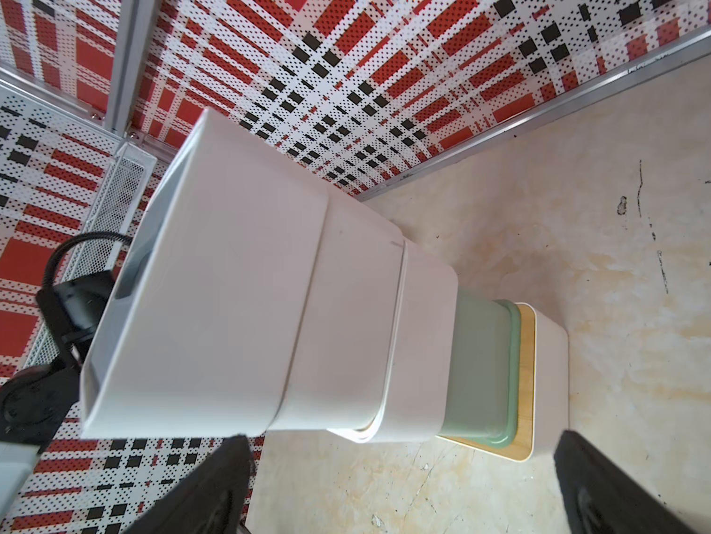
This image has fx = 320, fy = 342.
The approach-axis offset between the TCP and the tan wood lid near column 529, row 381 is 14.7 cm.
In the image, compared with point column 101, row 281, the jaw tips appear lower.
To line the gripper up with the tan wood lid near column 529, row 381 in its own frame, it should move 11.4 cm to the right and 11.1 cm down.
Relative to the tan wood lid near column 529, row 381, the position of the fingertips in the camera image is lower.
